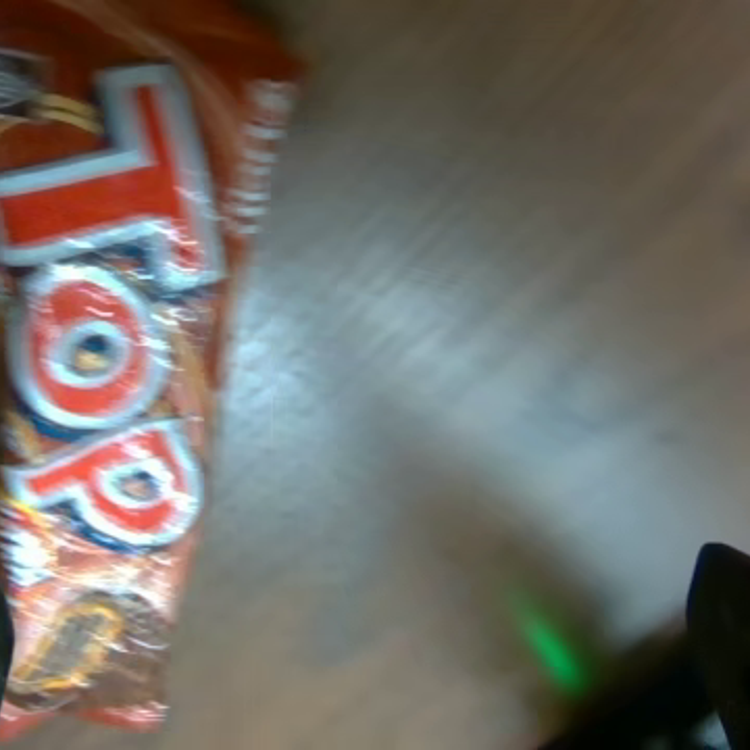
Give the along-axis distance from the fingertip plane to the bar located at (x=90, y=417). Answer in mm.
31 millimetres.
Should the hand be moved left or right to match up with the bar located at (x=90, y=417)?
Left.
